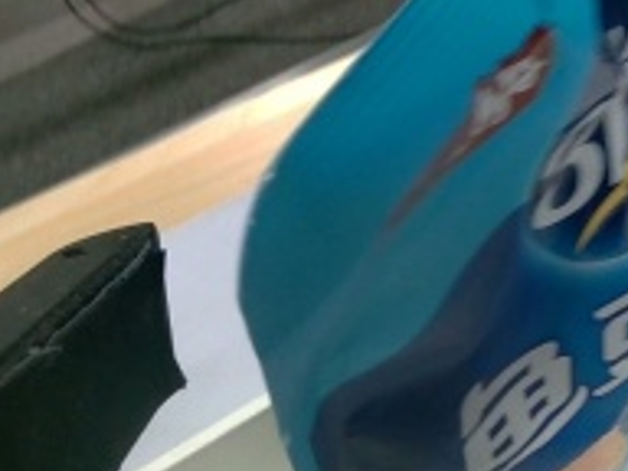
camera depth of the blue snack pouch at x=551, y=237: 5 in
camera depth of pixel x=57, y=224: 16 in
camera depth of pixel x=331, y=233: 4 in
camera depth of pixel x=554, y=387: 6 in
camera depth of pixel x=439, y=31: 4 in
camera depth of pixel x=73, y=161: 51 in
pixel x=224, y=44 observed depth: 56 in
